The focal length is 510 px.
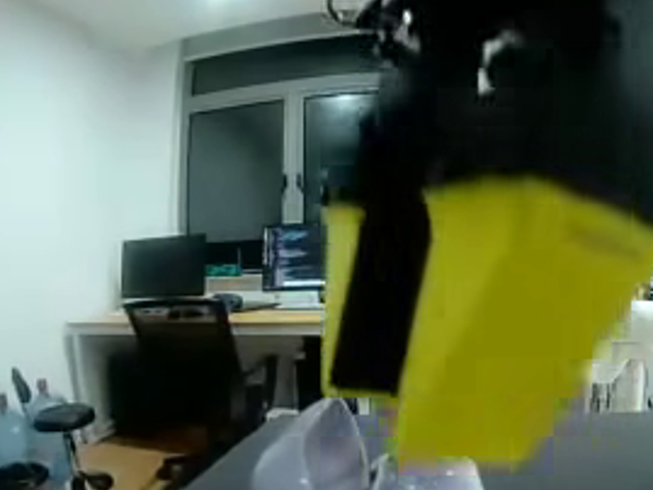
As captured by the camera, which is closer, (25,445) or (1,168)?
(25,445)

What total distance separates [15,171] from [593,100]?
109.27 inches

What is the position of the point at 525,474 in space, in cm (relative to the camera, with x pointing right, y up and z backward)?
(18.8, -21.8, -42.7)

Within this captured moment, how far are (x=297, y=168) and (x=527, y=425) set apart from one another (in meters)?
3.210

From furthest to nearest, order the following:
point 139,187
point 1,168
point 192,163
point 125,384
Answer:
point 192,163
point 139,187
point 125,384
point 1,168

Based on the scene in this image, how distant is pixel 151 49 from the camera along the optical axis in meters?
3.303

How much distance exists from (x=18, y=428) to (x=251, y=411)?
1107 mm

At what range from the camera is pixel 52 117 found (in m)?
2.495

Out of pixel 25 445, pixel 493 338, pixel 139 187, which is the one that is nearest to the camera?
pixel 493 338

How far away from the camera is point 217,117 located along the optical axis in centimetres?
341.3

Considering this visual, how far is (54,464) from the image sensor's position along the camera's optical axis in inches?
77.29

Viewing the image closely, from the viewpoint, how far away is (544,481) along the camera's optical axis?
405mm

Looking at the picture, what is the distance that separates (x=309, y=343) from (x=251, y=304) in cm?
41.6

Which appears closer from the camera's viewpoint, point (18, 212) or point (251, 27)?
point (18, 212)

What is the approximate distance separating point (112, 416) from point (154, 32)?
238.6 cm

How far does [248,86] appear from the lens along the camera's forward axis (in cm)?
334.4

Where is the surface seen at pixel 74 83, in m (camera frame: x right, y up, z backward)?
(-1.501, 0.984, -2.647)

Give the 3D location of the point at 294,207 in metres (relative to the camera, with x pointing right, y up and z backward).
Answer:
(-0.201, 0.238, -3.213)

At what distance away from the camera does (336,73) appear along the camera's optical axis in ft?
10.411

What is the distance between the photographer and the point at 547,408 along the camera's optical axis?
0.059m

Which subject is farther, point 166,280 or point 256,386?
point 166,280

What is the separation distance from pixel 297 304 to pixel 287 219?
76.5 cm

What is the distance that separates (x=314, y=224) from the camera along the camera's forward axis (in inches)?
103.52
